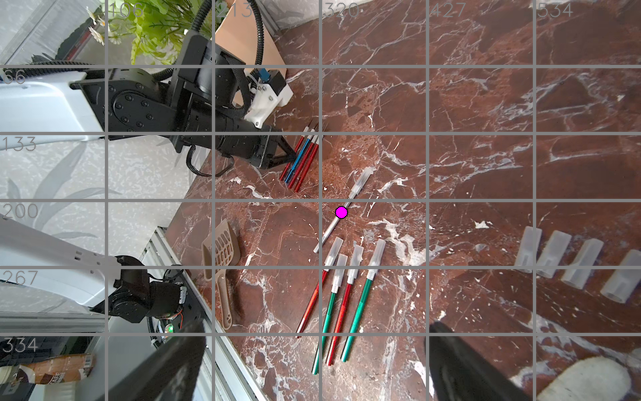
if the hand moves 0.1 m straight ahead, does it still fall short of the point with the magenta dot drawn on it Yes.
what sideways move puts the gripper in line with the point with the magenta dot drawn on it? Something like 0.042 m right.
